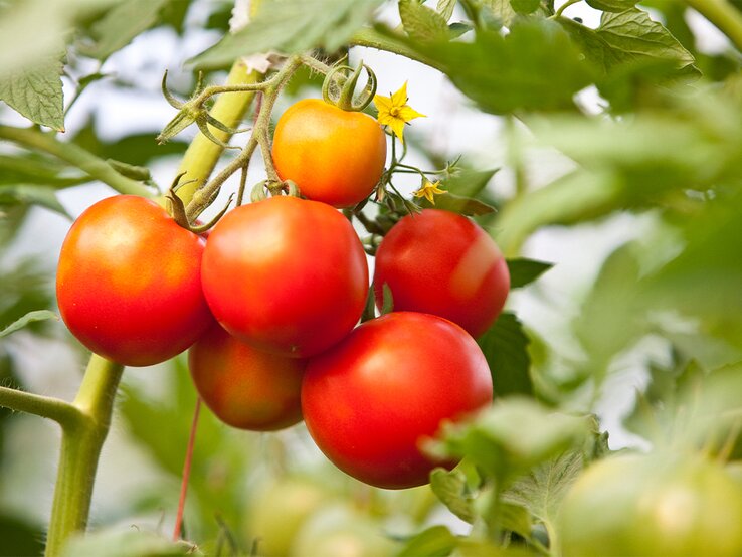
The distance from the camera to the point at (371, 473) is 544 mm.
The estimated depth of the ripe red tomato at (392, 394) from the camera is 532 mm.
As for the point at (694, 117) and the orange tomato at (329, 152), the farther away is the orange tomato at (329, 152).
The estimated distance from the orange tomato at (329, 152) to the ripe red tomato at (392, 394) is 98 mm.
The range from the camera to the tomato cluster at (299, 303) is 522 mm.
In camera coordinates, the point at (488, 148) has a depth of 395 mm.
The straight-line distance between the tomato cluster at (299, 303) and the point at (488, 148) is 148 mm.
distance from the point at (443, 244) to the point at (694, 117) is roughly 205 mm
